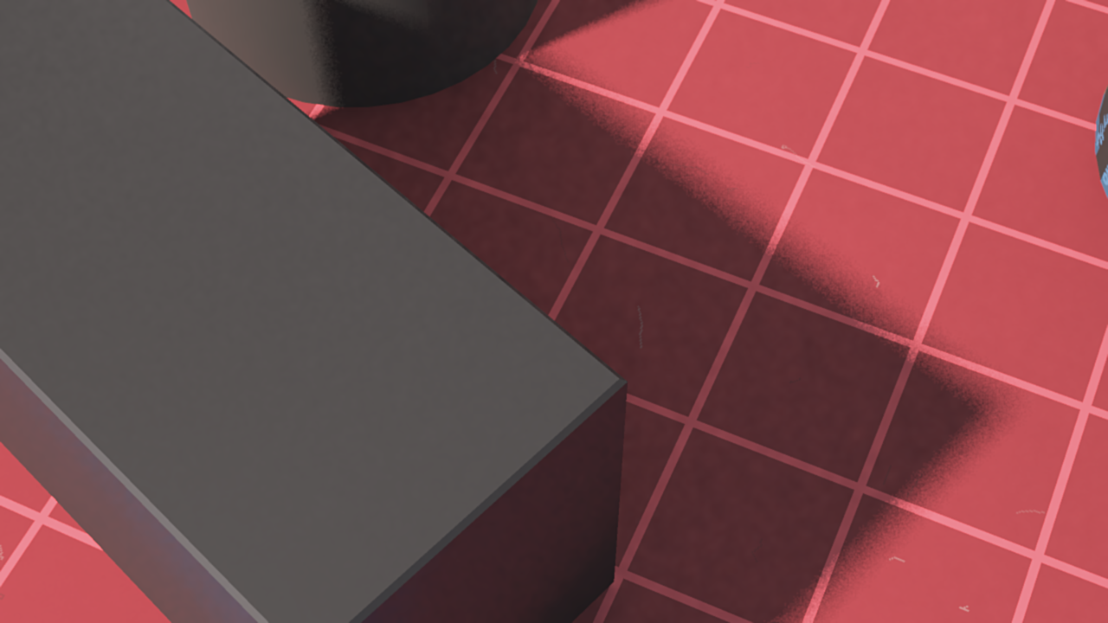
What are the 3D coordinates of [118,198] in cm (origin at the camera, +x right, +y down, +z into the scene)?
(-6.2, -1.6, 23.7)

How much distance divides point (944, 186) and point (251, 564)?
0.562 feet

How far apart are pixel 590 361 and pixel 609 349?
0.081m

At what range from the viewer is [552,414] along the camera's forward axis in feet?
0.715

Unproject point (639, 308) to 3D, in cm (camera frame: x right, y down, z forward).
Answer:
(1.6, -0.1, 30.8)

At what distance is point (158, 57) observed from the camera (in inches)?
9.89

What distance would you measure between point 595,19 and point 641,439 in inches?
3.89

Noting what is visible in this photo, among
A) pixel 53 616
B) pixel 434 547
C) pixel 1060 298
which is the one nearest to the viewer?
pixel 434 547

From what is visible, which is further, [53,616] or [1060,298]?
[1060,298]

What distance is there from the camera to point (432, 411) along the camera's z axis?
21.8 cm

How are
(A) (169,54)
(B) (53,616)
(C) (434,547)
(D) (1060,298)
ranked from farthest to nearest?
(D) (1060,298) > (B) (53,616) > (A) (169,54) > (C) (434,547)

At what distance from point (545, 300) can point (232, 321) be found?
0.306 ft

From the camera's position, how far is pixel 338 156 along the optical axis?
0.241m

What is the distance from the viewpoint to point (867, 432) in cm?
29.4

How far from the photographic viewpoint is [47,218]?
0.235 metres

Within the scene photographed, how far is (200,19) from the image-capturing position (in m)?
0.335

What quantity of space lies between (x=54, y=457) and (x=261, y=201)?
0.170 ft

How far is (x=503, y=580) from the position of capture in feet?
0.769

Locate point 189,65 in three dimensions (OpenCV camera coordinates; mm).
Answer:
(-55, -37, 250)

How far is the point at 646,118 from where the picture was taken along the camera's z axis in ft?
1.089

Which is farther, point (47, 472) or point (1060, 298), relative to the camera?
point (1060, 298)

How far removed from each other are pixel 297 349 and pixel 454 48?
0.393 feet
